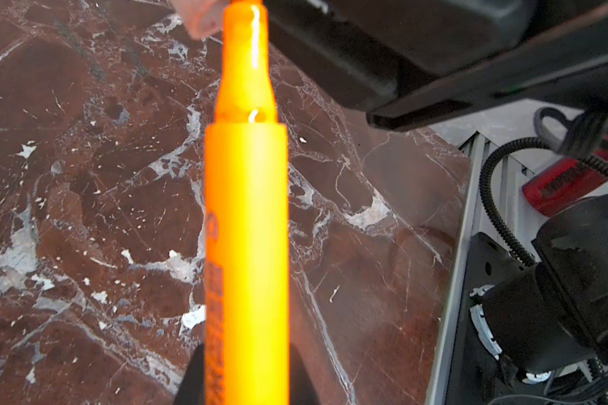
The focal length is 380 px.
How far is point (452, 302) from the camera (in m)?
0.32
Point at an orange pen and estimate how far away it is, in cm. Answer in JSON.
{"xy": [245, 273], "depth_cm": 6.0}
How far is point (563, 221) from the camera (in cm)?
24.1
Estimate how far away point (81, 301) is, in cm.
21.3
